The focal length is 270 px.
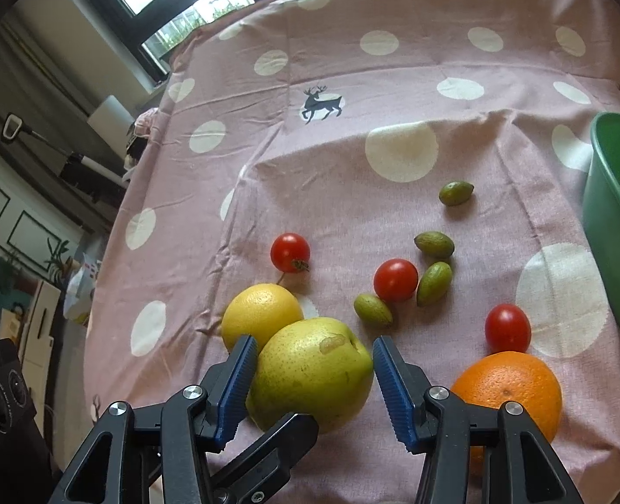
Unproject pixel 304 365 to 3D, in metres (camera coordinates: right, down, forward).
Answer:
(-0.002, 0.043, 0.097)

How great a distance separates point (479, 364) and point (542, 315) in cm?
5.8

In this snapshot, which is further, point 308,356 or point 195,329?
point 195,329

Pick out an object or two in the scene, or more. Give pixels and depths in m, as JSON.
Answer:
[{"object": "yellow citrus", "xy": [261, 314], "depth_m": 0.153}, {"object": "green pear", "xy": [313, 373], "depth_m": 0.095}, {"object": "pink dotted cloth", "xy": [361, 104], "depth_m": 0.317}]

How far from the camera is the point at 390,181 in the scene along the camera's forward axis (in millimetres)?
222

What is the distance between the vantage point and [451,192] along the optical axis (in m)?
0.183

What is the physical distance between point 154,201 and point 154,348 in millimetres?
246

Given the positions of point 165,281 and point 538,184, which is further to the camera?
point 165,281

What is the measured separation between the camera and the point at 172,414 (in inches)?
2.34

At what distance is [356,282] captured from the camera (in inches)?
7.56

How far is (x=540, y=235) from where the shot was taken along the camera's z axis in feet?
0.418

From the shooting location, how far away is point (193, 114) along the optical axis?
1.383 feet

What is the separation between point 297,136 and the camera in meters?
0.319

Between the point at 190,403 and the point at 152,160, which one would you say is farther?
the point at 152,160

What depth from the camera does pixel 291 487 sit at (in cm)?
9.9

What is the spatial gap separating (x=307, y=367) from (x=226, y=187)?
29.3 centimetres

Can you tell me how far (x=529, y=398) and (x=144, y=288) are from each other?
14.89 inches

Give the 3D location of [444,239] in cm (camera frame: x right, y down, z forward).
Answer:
(9.0, -1.0, 16.4)
